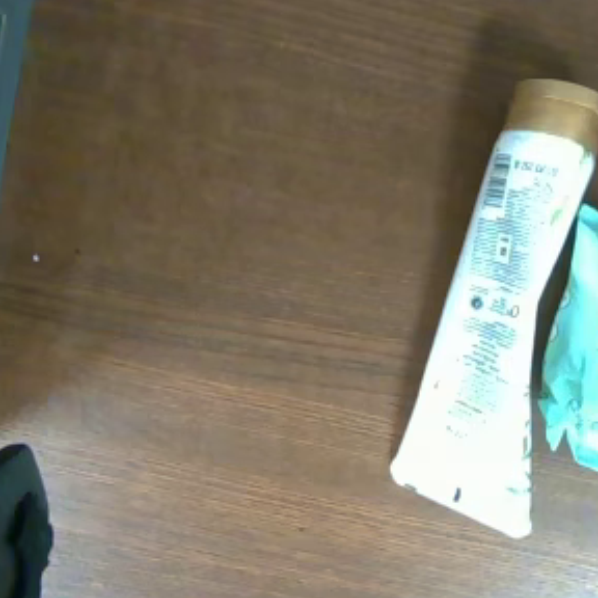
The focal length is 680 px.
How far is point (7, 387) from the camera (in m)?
0.351
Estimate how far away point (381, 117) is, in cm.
35.7
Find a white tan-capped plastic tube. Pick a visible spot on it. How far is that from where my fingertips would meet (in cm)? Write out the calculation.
Where the fingertips would meet: at (375, 479), depth: about 9.5 cm
White tan-capped plastic tube: at (466, 449), depth: about 32.4 cm
Forward = object depth - fingertip depth = 32.4 - 9.5 = 22.9 cm
Right of the fingertips: about 4.1 cm
Down from the fingertips: about 6.7 cm
Straight-line distance = sqrt(forward^2 + right^2 + down^2) = sqrt(22.9^2 + 4.1^2 + 6.7^2) = 24.2 cm
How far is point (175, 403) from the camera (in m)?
0.353
